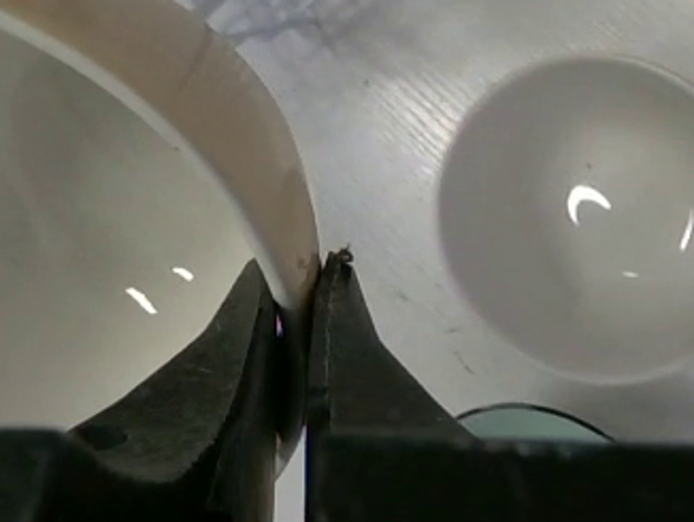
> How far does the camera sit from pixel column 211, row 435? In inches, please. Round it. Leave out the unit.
3
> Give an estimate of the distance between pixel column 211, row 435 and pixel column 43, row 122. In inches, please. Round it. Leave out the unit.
5
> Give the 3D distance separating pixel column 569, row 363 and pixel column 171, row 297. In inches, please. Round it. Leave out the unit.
6
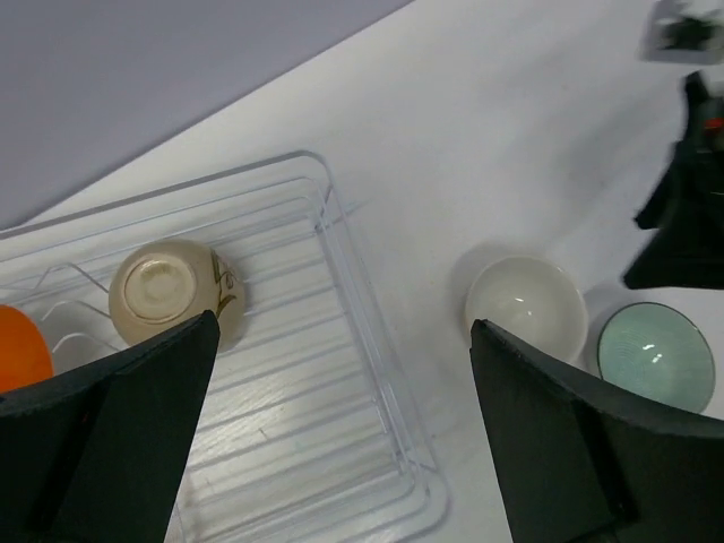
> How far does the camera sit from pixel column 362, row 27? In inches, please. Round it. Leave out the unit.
21
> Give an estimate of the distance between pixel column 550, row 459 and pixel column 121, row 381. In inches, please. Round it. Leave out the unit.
3
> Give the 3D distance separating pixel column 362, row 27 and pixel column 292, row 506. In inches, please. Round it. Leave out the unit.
21
